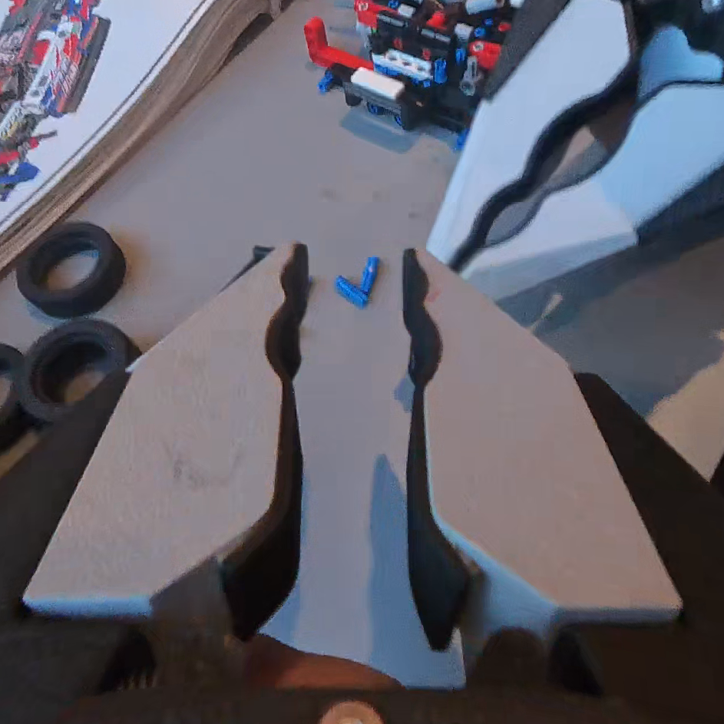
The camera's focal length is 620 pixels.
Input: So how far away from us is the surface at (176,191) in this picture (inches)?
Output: 11.3
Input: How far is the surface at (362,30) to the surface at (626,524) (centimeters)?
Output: 29.5
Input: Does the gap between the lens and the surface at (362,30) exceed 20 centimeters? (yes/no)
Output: Yes
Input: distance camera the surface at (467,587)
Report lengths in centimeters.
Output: 7.2
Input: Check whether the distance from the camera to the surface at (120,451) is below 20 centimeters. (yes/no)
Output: Yes
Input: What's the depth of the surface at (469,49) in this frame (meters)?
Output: 0.268
